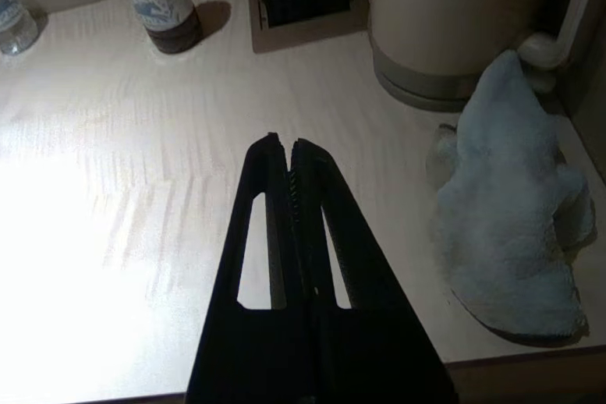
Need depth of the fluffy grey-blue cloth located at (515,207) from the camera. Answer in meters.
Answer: 0.330 meters
